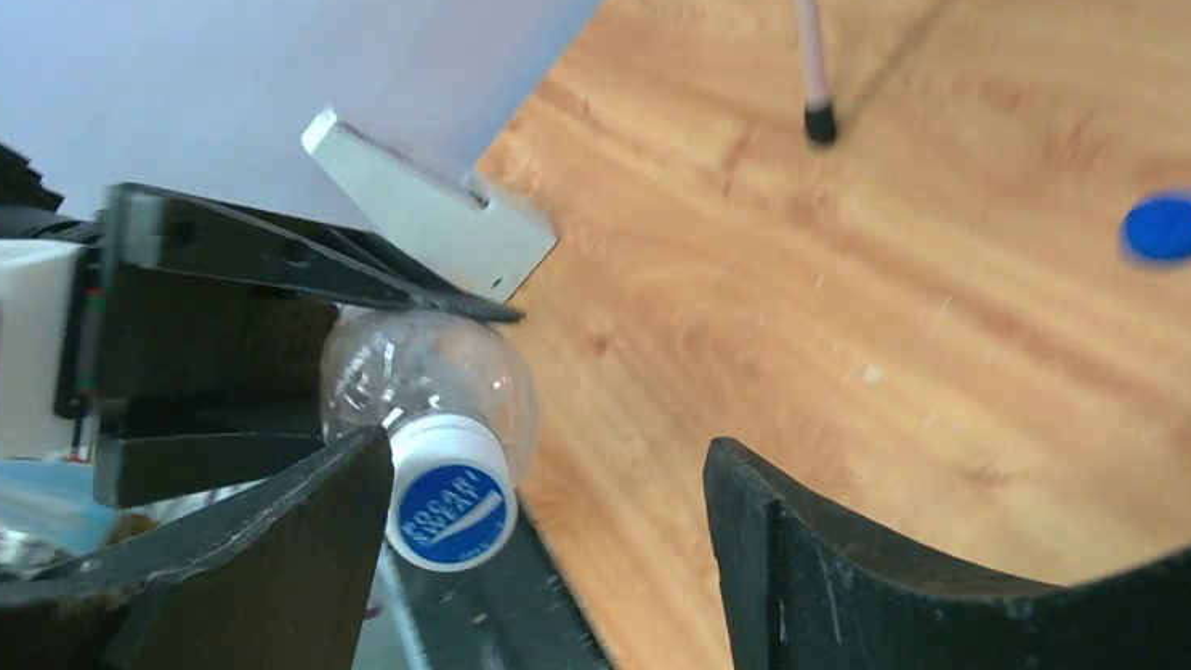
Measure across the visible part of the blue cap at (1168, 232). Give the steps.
Actual size ≈ 3.0 cm
Endpoints: (1168, 193), (1168, 262)
Size in pixels = 262 − 193 = 69 px
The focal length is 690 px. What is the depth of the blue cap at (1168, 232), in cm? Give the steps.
Depth = focal length × actual size ÷ size in pixels = 690 × 3.0 ÷ 69 = 30.0 cm
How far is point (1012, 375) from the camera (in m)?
0.313
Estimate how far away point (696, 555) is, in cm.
37.9
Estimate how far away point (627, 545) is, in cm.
41.2
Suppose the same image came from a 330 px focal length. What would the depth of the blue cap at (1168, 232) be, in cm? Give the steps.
Depth = focal length × actual size ÷ size in pixels = 330 × 3.0 ÷ 69 = 14.3 cm
